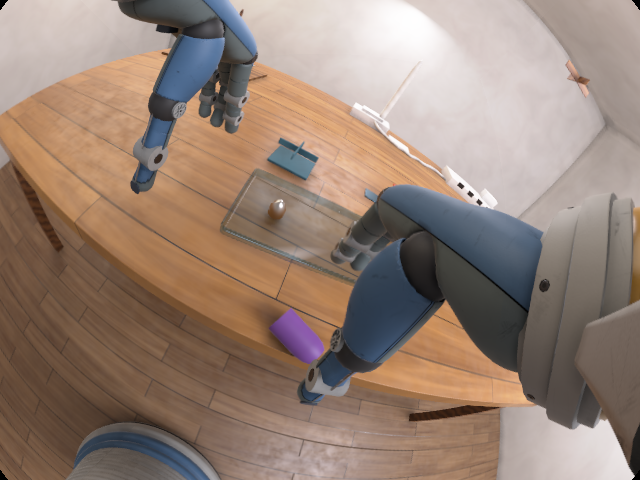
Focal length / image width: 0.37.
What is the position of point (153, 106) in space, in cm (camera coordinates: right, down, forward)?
(-14.8, -11.8, 15.1)

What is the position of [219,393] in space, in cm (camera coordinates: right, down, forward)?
(-41.9, 64.0, 78.5)

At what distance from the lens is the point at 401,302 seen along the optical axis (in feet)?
0.360

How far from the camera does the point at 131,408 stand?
555mm

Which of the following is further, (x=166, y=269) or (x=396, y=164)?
(x=396, y=164)

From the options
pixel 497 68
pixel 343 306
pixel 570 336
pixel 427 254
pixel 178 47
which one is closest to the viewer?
pixel 570 336

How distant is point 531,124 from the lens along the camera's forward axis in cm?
150.5

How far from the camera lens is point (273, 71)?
110.8cm

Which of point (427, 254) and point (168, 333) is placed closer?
point (427, 254)

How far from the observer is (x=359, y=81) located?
1806 mm

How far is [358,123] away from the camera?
1078 millimetres

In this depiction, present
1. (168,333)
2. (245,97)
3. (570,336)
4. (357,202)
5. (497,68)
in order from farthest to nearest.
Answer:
(497,68) → (168,333) → (357,202) → (245,97) → (570,336)

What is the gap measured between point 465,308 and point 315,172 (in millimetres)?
582

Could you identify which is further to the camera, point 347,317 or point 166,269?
point 166,269

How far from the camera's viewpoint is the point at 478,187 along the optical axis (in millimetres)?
2183

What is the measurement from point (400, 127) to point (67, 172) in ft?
7.766

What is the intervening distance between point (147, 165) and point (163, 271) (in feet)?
0.569

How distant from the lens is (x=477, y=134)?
1.813 metres

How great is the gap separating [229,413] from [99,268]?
2.968ft

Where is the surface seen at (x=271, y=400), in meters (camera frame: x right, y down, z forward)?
(-0.213, 0.704, 0.862)

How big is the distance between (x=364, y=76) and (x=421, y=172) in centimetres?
133.8

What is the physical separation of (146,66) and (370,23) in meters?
1.785

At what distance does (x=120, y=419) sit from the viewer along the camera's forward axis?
498mm
